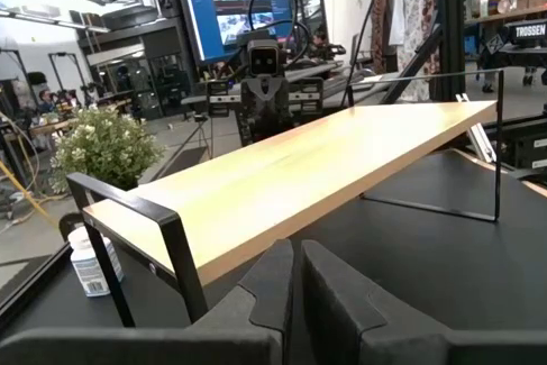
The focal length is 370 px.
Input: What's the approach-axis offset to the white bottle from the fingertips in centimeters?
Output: 29.8 centimeters
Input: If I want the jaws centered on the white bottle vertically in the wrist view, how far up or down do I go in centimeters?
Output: 17.3 centimeters down
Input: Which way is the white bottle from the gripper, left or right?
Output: Left
